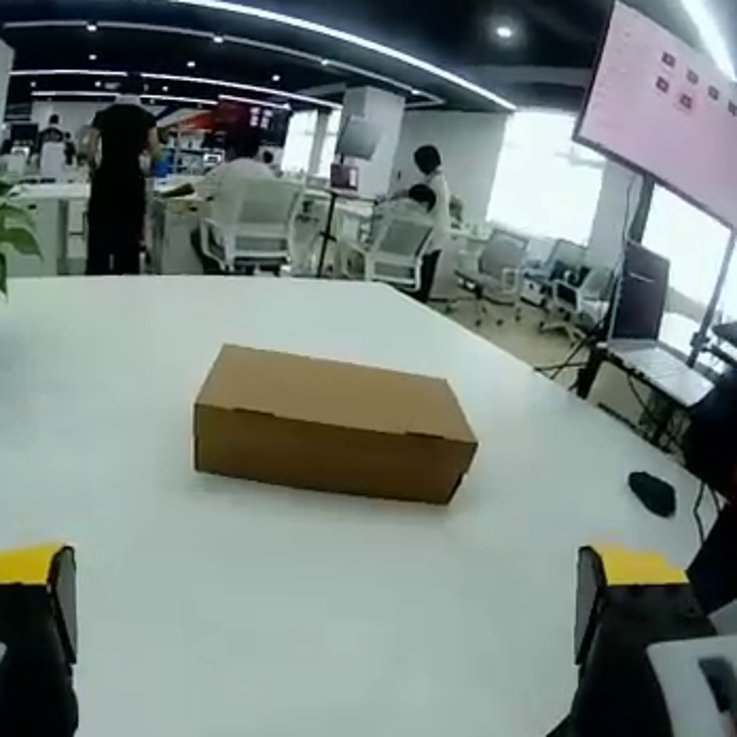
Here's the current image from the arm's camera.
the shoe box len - 287 mm
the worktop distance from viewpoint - 288 mm
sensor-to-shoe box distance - 433 mm
